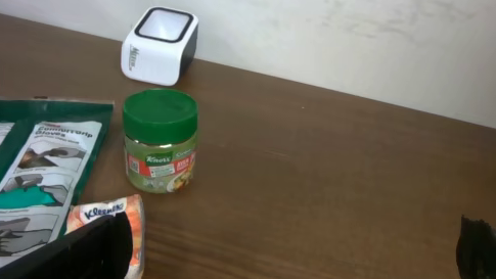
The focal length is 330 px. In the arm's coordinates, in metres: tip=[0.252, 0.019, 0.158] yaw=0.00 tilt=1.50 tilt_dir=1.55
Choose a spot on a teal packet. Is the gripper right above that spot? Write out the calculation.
Teal packet: at (34, 138)
Where the gripper would land: below the image
Error right in the image ≈ -0.235 m
Error up in the image ≈ 0.215 m
Image right, in the arm's axes = (cos(yaw), sin(yaw)) = (cos(0.00), sin(0.00)) = (1.000, 0.000)
Image up, in the arm's axes = (-sin(yaw), cos(yaw)) = (0.000, 1.000)
Move = error right · image right + error up · image up = -0.235 · (1.000, 0.000) + 0.215 · (0.000, 1.000) = (-0.235, 0.215) m
Target = tip + move = (0.252, 0.019) + (-0.235, 0.215) = (0.017, 0.234) m
Length of the move = √((-0.235)² + 0.215²) = 0.319 m
Lined up (within 0.02 m)? 0.319 ≥ 0.02, so no
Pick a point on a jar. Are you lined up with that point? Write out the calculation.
Jar: at (161, 110)
Where the gripper would land: below the image
Error right in the image ≈ -0.101 m
Error up in the image ≈ 0.200 m
Image right, in the arm's axes = (cos(yaw), sin(yaw)) = (cos(0.00), sin(0.00)) = (1.000, 0.000)
Image up, in the arm's axes = (-sin(yaw), cos(yaw)) = (0.000, 1.000)
Move = error right · image right + error up · image up = -0.101 · (1.000, 0.000) + 0.200 · (0.000, 1.000) = (-0.101, 0.200) m
Target = tip + move = (0.252, 0.019) + (-0.101, 0.200) = (0.151, 0.219) m
Length of the move = √((-0.101)² + 0.200²) = 0.224 m
Lined up (within 0.02 m)? 0.224 ≥ 0.02, so no
